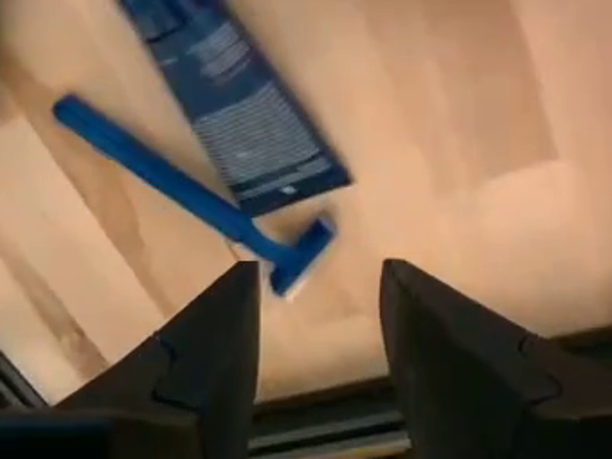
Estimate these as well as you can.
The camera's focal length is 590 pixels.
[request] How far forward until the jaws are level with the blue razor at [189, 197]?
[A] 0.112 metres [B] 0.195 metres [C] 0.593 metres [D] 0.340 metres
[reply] [A]
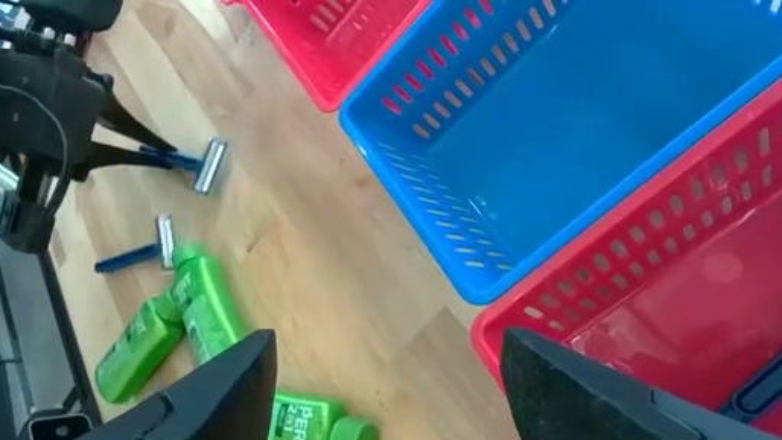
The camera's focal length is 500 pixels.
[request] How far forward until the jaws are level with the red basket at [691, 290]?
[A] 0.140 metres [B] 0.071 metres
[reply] [B]
